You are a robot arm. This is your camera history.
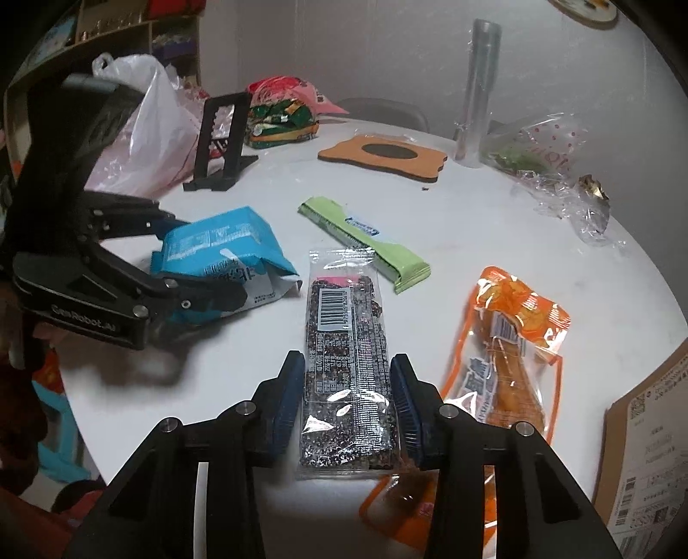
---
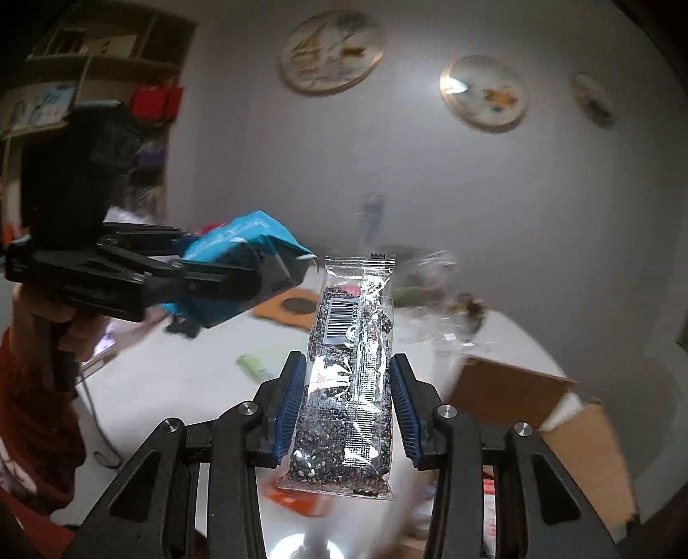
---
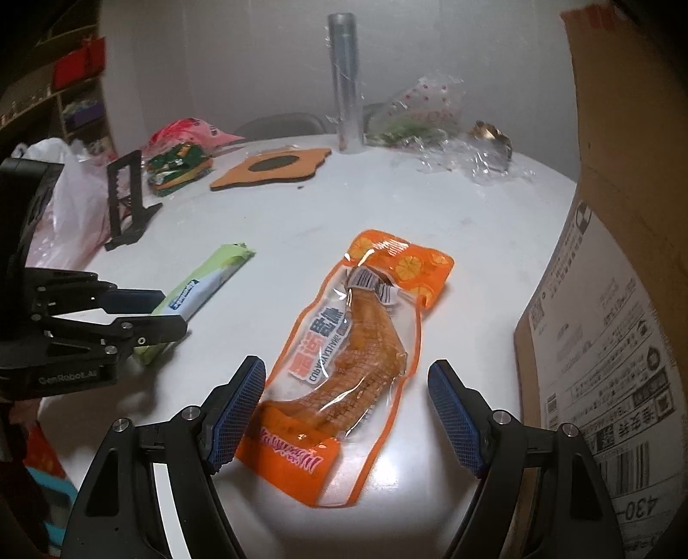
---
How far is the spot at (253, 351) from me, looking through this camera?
0.151 m
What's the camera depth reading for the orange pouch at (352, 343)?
0.135 m
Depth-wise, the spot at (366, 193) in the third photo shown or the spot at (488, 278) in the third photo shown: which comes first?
The spot at (488, 278) in the third photo shown
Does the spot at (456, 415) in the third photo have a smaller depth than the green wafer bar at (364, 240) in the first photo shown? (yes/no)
Yes
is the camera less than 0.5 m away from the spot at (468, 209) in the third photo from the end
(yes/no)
Yes
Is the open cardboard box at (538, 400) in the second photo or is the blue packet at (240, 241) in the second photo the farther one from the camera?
The open cardboard box
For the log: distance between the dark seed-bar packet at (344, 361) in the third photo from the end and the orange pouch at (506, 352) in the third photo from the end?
0.092 m
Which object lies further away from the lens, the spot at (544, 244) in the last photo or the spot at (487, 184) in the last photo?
The spot at (487, 184) in the last photo
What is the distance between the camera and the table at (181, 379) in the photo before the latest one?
0.358 m
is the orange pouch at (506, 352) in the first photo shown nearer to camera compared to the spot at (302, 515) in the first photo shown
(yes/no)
No
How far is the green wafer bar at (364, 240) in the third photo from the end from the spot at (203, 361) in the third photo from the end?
0.140 m
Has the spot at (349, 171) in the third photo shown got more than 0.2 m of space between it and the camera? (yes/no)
Yes
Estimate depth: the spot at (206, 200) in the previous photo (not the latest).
1.522 m
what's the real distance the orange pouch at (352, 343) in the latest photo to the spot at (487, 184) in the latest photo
0.348 m
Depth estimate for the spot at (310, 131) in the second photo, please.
1.173 m
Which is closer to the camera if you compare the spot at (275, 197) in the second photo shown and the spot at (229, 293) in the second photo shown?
The spot at (229, 293) in the second photo shown
